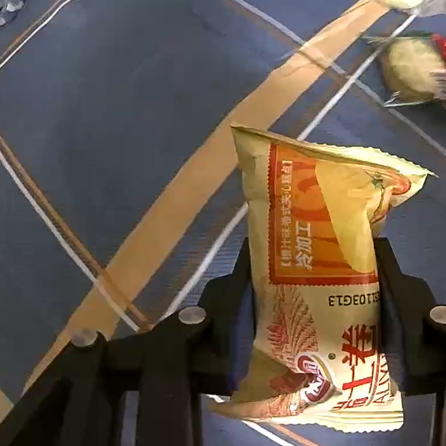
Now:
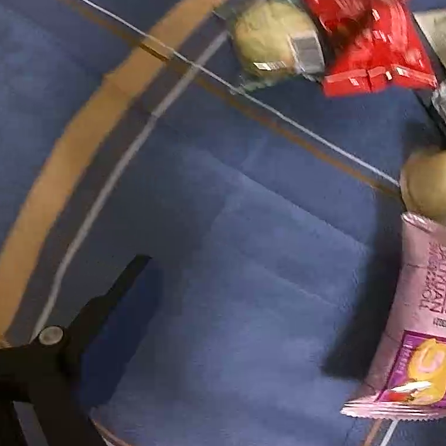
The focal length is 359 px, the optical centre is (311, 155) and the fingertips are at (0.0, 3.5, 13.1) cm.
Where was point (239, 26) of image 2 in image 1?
[392, 55]
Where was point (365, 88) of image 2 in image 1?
out of view
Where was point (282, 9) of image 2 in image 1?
[422, 47]
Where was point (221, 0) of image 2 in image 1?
[365, 29]
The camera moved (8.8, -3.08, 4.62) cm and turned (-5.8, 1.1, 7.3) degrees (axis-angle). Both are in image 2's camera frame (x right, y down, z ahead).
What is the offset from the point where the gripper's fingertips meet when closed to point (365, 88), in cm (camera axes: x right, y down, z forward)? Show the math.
Match in image 1: out of view, so can't triangulate
Depth by eye ≈ 20.2 cm
Right of the camera = (x − centre x) × depth / focal length = (365 − 311) × 20.2 / 359 = 3.0 cm
Down from the camera = (y − centre y) × depth / focal length = (88 − 155) × 20.2 / 359 = -3.8 cm
From the fingertips = (right, down, depth) − fingertips = (3.0, -3.8, 20.2) − (0.0, 3.5, 13.1) = (3.0, -7.3, 7.1) cm
Is that point where the fingertips would close? no
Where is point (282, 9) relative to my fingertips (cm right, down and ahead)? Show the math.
Match in image 1: (422, 47)
Lens distortion: too large to triangulate
Depth by eye ≈ 21.1 cm
Right of the camera ≈ -1.8 cm
Down from the camera ≈ -9.2 cm
From the fingertips = (right, down, depth) − fingertips = (-1.8, -9.2, 21.1) − (0.0, 3.5, 13.1) = (-1.8, -12.7, 8.0) cm
Is that point where the fingertips would close? no
